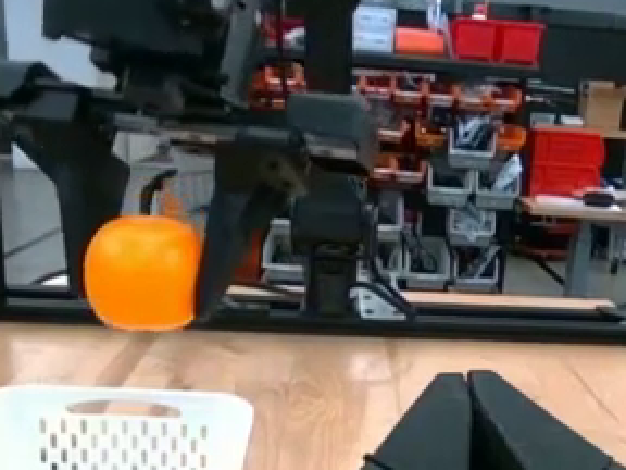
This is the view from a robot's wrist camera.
nearer of the point at (464, 168) and the point at (529, 325) = the point at (529, 325)
the point at (220, 166)/the point at (218, 381) closer to camera = the point at (220, 166)
the point at (148, 268) depth from viewpoint = 29.9 centimeters
depth of the point at (144, 368) = 64.3 centimeters
sensor-to-point at (70, 268) distance = 33.5 centimeters
the point at (218, 381) distance from the point at (148, 268) = 34.0 centimeters
